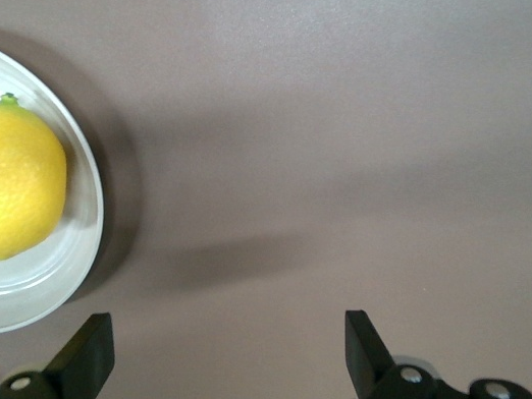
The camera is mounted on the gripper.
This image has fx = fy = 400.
> What planar move lines the claw up with the lemon, no forward motion? No need to be exact.
Go 0.12m to the left and 0.06m up.
> How much more must the gripper move forward for its fingers to be level with the lemon? No need to be exact.
About 0.04m.
